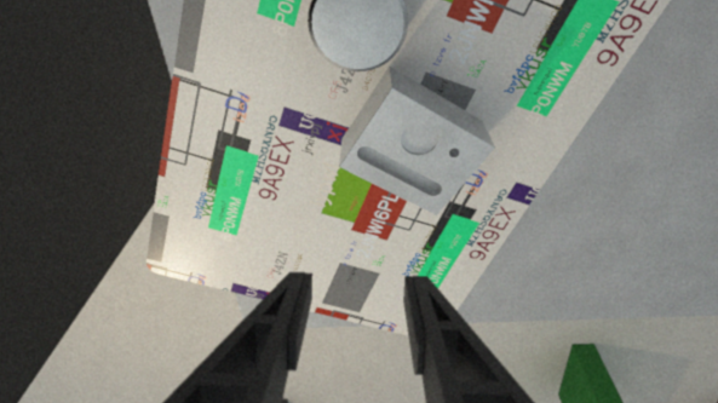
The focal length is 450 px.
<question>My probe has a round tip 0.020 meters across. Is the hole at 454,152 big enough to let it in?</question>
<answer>no</answer>
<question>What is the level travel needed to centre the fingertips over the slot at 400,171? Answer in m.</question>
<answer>0.133</answer>
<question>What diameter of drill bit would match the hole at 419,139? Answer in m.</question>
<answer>0.034</answer>
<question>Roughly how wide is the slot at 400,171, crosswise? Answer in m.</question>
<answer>0.016</answer>
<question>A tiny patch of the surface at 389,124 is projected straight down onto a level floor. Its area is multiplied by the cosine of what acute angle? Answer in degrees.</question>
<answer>0</answer>
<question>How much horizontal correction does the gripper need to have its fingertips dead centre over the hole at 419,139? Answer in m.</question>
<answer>0.106</answer>
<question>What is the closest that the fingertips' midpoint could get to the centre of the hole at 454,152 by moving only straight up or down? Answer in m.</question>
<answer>0.136</answer>
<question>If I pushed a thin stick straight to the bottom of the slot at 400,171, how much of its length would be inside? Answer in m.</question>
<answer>0.010</answer>
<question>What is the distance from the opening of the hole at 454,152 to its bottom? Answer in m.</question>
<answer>0.008</answer>
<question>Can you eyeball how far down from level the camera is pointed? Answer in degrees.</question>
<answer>54</answer>
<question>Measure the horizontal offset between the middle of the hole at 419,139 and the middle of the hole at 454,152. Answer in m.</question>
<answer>0.036</answer>
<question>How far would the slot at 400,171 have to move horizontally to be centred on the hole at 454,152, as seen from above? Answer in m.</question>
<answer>0.053</answer>
